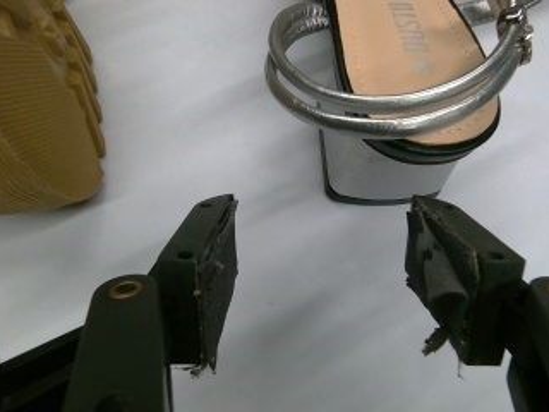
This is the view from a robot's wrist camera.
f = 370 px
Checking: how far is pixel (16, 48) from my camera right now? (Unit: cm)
approximately 10.8 cm
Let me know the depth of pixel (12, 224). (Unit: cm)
approximately 15.5 cm
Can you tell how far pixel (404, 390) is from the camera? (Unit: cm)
approximately 12.9 cm
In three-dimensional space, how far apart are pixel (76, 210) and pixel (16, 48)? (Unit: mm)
approximately 69 mm
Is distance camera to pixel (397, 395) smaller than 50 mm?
no
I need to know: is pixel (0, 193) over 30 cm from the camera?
no
